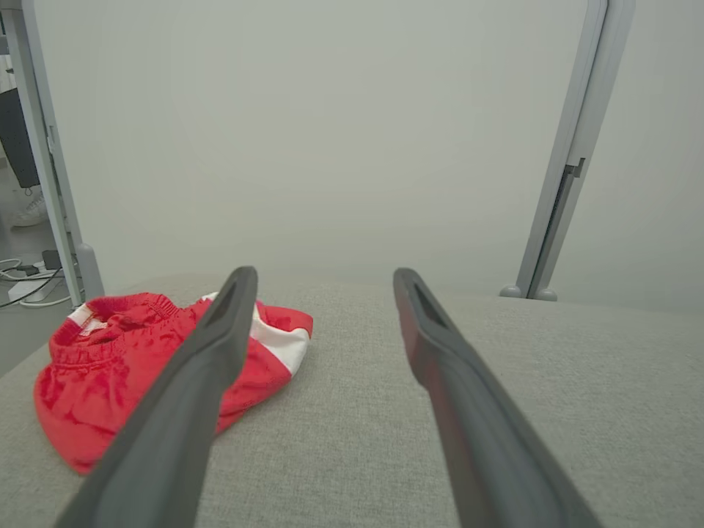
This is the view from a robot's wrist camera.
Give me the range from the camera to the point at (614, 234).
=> About 67.5 centimeters from the camera.
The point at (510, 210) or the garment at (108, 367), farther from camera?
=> the point at (510, 210)
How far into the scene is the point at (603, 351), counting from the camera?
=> Looks like 34.4 centimeters.
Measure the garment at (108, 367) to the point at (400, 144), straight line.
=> They're about 55.1 centimeters apart.
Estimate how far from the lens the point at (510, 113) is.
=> Estimated at 60.6 centimeters.
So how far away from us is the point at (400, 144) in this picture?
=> I'd say 64.4 centimeters.
